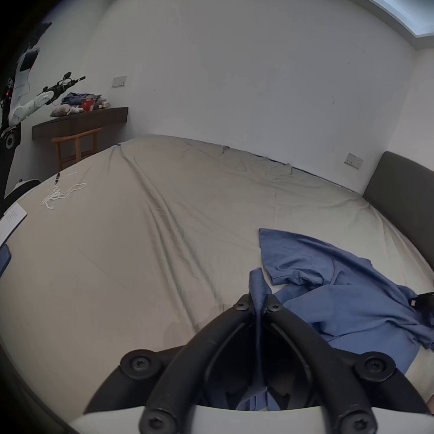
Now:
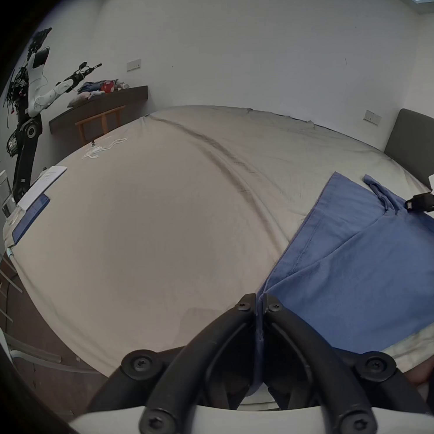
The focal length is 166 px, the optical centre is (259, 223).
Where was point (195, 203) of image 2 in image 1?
[130, 327]
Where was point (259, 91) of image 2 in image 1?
[238, 128]
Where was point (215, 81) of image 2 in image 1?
[194, 112]
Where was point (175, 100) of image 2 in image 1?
[152, 128]
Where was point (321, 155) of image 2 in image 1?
[290, 224]
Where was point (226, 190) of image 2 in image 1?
[163, 309]
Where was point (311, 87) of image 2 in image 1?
[293, 127]
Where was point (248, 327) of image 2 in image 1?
on the gripper
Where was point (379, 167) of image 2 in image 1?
[356, 225]
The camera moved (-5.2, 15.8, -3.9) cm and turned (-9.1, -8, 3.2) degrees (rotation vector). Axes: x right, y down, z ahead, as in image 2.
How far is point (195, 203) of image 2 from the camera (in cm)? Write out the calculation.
Match in image 1: (130, 327)
Lens distortion: too large to triangulate
Depth by eye ≈ 24.2 cm
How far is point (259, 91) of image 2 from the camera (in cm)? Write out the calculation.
Match in image 1: (238, 128)
Lens distortion: too large to triangulate
Depth by eye ≈ 102.1 cm
